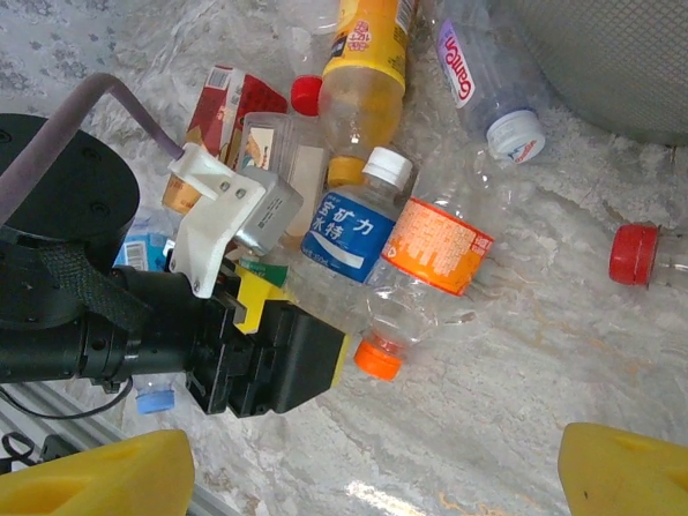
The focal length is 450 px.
Would you be wrong to say the bin near (647, 59) is in neither the centre nor the left of the picture?

no

If a grayscale depth render shows close things white and distant things black, which would be whiter, the yellow bottle near (364, 59) or the red-capped bottle near (635, 255)?

the red-capped bottle

Which half, top or bottom, does the red-capped bottle near (635, 255) occupy after the frame is given a three-quarter turn anticlockwise?

bottom

Which side of the red-capped bottle near (635, 255), left or right from the camera's view, is farther from the yellow bottle near (364, 59) for a hand to reach in?

right

With pixel rows counted downward from the top edge, which has the smaller row number, the red-capped bottle near (635, 255) or the yellow bottle near (364, 59)?

the yellow bottle

